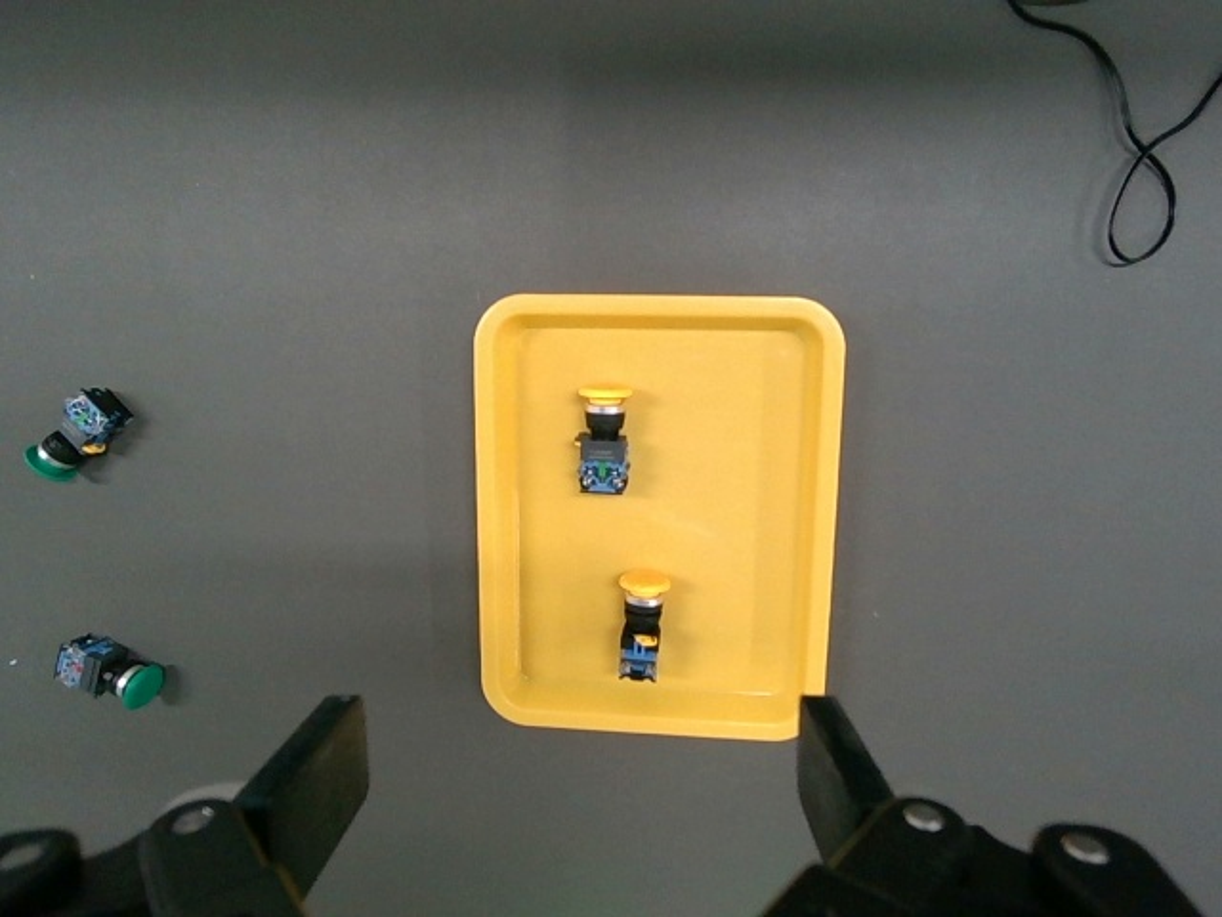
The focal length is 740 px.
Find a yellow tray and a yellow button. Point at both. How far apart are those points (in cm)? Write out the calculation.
Yellow tray: at (736, 377), depth ≈ 55.3 cm
Yellow button: at (642, 583), depth ≈ 56.8 cm
Difference across the image ≈ 17.1 cm
Depth difference = 56.8 - 55.3 = 1.5 cm
Distance = √(difference across the image² + depth difference²) = √(17.1² + 1.5²) = 17.2 cm
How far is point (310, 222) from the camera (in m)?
0.571
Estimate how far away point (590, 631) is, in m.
0.597
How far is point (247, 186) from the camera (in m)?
0.572
